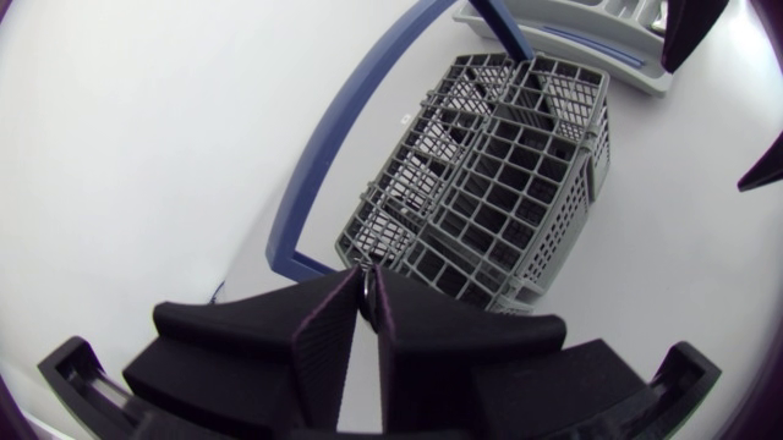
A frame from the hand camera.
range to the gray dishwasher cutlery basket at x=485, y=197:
16.1 cm
